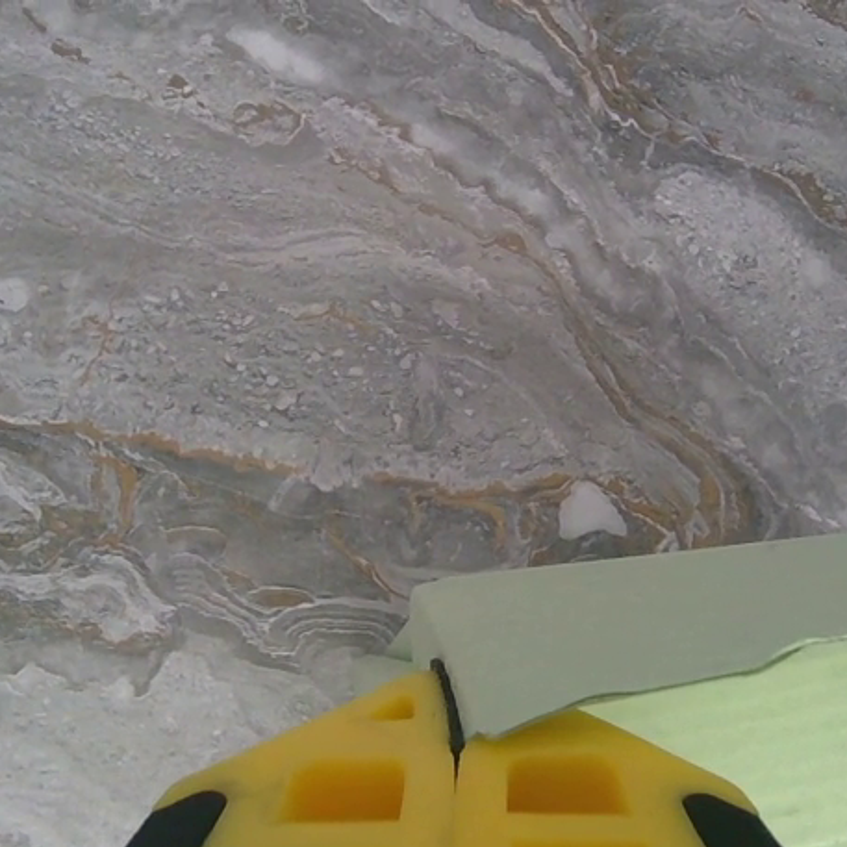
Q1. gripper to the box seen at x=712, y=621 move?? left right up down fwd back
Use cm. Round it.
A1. The move is 3 centimetres to the right, 1 centimetre up and 1 centimetre forward.

